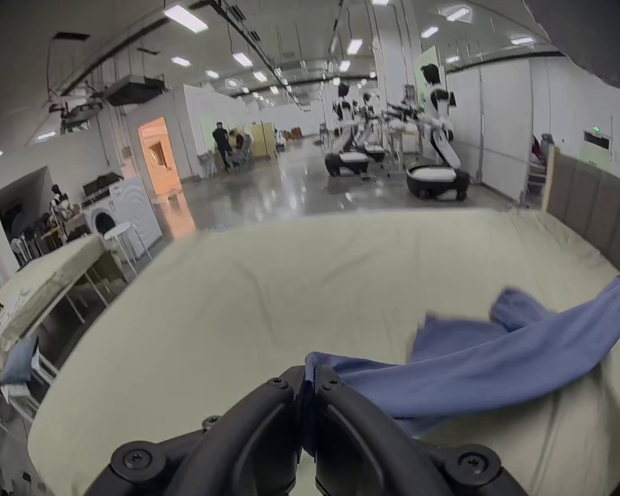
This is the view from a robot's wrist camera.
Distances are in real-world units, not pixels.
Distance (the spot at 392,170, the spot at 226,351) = 14 feet
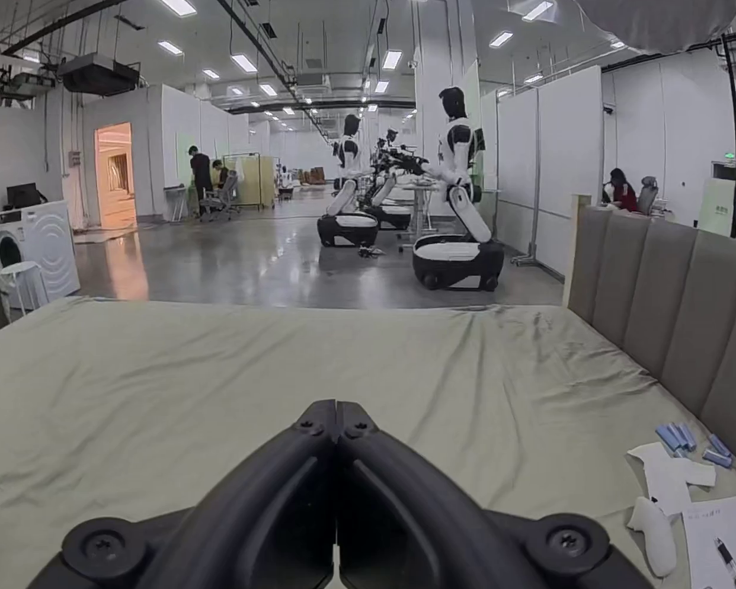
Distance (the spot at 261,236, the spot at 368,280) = 8 feet
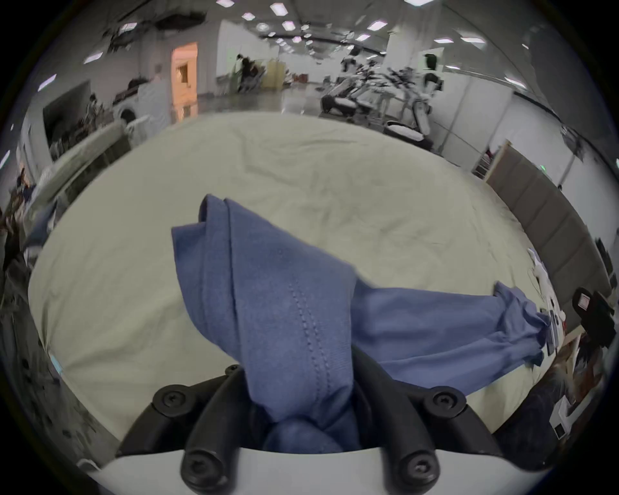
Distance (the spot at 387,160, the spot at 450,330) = 2 feet
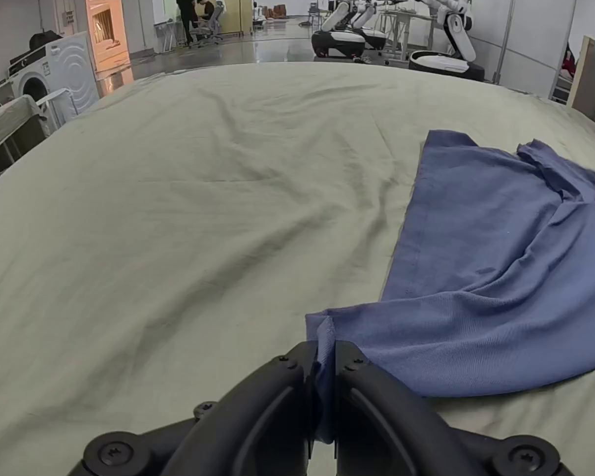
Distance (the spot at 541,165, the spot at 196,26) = 24 feet
